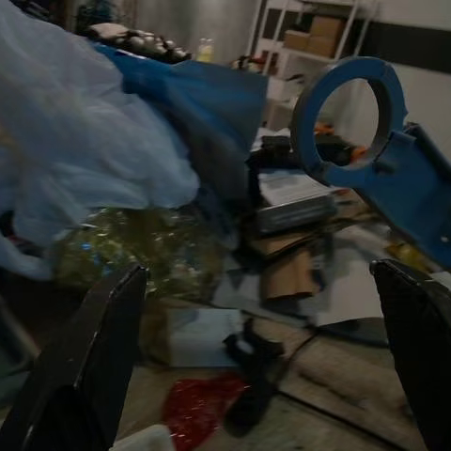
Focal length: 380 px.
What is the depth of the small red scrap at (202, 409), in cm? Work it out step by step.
Physical size: about 3.4 cm
Edge pixels: (171, 388), (220, 422)
Size in the image = sqrt((220 - 171)^2 + (422 - 388)^2) = 60 px
Distance = focal length * physical size / size in the image = 380 * 3.4 / 60 = 21.5 cm
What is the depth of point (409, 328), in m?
0.089
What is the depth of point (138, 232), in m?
0.250
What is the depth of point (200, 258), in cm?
27.8
